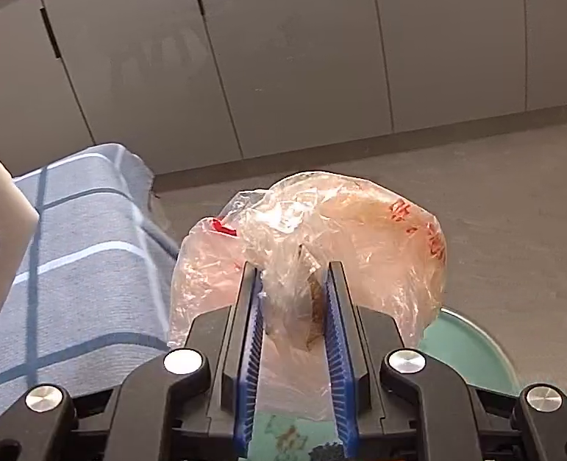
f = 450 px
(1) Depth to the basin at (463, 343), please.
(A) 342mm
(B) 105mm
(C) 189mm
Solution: A
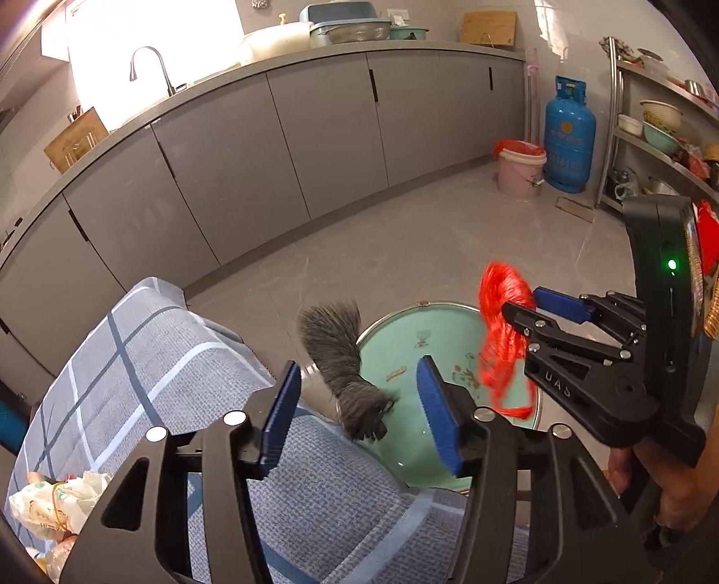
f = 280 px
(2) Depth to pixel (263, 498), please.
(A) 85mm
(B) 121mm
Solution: B
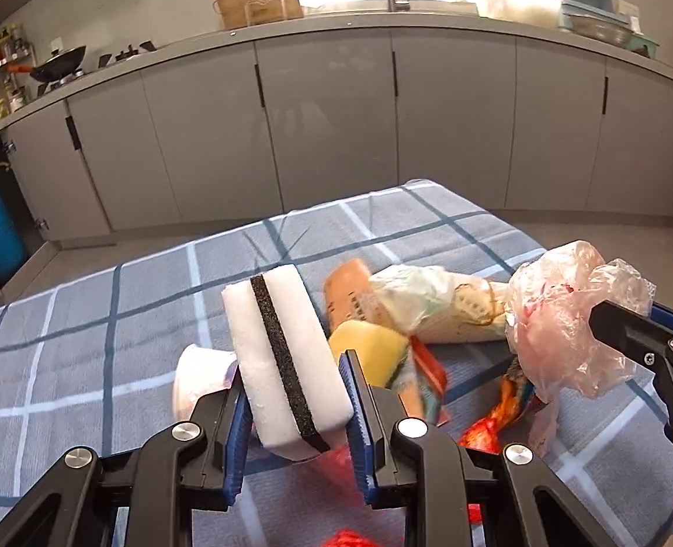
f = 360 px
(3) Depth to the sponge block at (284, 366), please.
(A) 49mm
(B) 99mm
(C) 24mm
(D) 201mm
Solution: B
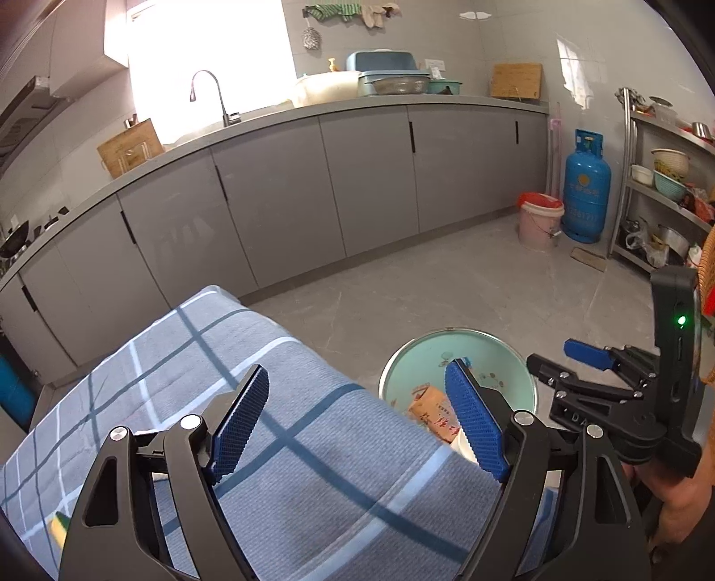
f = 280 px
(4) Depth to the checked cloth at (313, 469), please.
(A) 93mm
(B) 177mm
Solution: B
